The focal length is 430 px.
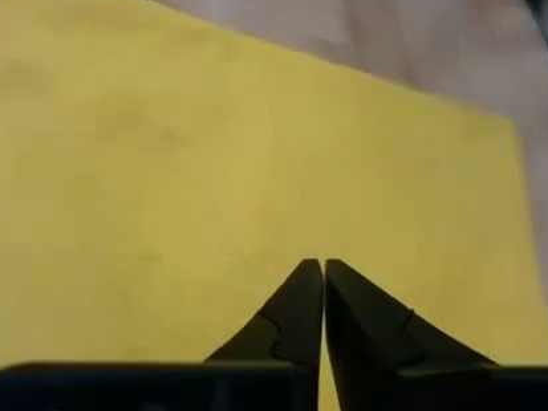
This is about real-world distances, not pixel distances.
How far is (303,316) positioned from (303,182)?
136 millimetres

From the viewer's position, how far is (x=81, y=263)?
0.16 meters

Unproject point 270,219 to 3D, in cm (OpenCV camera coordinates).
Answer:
(-0.2, 0.6, 18.9)

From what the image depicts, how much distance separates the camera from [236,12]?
255mm

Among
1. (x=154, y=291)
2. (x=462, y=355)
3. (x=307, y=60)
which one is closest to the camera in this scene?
(x=462, y=355)

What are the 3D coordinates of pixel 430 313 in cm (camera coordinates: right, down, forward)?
(7.1, 4.9, 19.0)

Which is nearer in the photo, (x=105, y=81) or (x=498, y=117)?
(x=105, y=81)

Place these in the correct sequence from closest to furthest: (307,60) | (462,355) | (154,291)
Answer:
(462,355) → (154,291) → (307,60)

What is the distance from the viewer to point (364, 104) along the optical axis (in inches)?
9.70

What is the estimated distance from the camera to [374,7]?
0.996 feet

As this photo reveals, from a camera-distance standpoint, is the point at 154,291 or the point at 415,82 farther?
the point at 415,82

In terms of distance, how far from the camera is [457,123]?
0.866 ft

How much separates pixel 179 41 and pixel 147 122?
5.8 centimetres

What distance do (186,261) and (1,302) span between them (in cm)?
6.2

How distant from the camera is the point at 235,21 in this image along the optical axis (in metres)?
0.25

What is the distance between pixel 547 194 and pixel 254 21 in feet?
0.69

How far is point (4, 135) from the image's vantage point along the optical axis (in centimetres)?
17.4

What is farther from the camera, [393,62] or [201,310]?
[393,62]

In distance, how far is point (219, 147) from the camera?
0.20 metres

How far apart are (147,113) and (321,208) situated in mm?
91

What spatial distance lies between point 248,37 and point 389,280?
6.11 inches

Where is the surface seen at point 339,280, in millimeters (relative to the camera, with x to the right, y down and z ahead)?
(14, 16, 90)

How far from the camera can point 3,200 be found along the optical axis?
16.2 cm
